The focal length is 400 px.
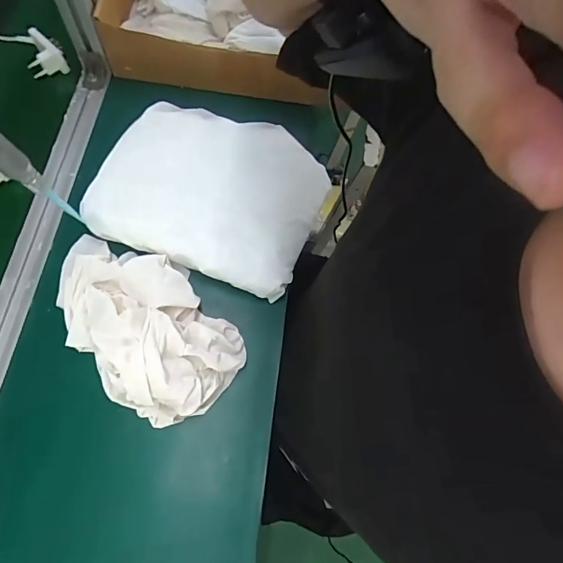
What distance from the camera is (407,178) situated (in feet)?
1.440

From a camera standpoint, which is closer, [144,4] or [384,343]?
[384,343]

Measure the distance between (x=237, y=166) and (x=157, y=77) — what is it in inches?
7.89

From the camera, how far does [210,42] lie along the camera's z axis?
54.3cm

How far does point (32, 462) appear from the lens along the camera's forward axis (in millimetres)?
547

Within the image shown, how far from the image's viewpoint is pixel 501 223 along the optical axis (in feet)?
1.528

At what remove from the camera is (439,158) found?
1.389 ft

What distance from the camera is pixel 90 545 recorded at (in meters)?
0.527

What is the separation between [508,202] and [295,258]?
251 millimetres

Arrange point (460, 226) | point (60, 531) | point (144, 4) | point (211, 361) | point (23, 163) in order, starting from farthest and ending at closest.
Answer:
1. point (144, 4)
2. point (60, 531)
3. point (460, 226)
4. point (211, 361)
5. point (23, 163)

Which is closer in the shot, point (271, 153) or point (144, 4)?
point (271, 153)

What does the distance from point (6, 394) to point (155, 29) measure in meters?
0.536

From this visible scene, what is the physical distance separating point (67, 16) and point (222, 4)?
202 millimetres

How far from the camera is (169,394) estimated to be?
385mm

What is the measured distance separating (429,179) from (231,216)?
0.233 metres

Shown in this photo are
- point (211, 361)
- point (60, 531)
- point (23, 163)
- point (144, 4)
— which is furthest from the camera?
point (144, 4)

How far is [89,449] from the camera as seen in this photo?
588mm

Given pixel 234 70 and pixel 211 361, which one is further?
pixel 234 70

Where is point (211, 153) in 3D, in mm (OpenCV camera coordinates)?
(-88, -163, 503)

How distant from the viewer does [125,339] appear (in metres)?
0.398

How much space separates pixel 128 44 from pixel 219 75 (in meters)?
0.119

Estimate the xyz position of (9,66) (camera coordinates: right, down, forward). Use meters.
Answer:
(-0.378, -0.298, 0.549)

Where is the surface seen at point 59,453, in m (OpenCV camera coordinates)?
(-0.318, 0.246, 0.568)
